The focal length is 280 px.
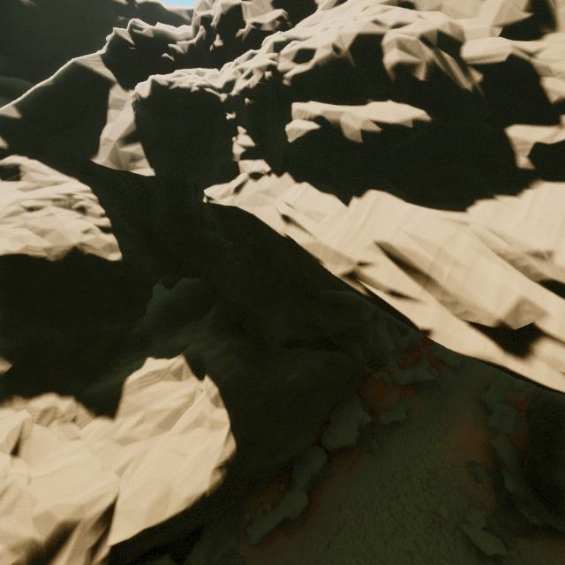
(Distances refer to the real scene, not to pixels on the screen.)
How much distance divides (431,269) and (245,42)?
62.7 feet

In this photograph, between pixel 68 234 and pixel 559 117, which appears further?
pixel 68 234

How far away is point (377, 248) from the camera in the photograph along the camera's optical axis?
877 centimetres

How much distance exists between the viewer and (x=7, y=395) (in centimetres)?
1080

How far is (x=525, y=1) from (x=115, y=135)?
20270 mm

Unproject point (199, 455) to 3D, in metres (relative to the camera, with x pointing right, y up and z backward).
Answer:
(-3.40, -7.14, -11.63)

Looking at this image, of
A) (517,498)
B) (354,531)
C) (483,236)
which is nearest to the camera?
(483,236)

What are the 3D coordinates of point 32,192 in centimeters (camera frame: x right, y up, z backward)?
(-1328, 475, -1498)

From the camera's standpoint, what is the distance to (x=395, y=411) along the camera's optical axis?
20641mm

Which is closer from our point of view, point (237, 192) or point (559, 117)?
point (559, 117)

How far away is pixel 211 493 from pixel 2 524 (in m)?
6.20

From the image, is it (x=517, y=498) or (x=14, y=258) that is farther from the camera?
(x=517, y=498)

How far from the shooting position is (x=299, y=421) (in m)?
14.8

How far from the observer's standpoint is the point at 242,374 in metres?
14.3

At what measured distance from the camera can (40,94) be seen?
17.5m

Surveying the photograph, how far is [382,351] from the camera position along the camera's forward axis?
43.3 feet

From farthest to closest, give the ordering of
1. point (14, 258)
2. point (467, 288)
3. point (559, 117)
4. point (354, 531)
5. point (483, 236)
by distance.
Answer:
point (354, 531) > point (14, 258) > point (559, 117) > point (483, 236) > point (467, 288)

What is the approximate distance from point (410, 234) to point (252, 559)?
15.0 m

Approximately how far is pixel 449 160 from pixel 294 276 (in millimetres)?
7579

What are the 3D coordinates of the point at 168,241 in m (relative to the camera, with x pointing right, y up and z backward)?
(-7.44, 2.67, -18.39)

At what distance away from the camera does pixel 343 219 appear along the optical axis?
32.5ft

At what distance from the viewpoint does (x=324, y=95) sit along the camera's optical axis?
38.8ft

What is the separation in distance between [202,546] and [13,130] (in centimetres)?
2426
